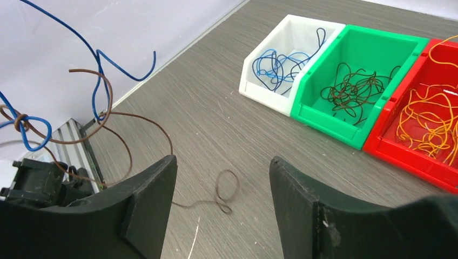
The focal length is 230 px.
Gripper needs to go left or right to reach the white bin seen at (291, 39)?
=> To line up with the white bin seen at (291, 39), the gripper must shift right.
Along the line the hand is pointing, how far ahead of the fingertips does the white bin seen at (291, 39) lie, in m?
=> The fingertips would come level with the white bin seen at (291, 39) after a forward move of 0.386 metres.
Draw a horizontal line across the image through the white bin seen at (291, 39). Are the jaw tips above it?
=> No.
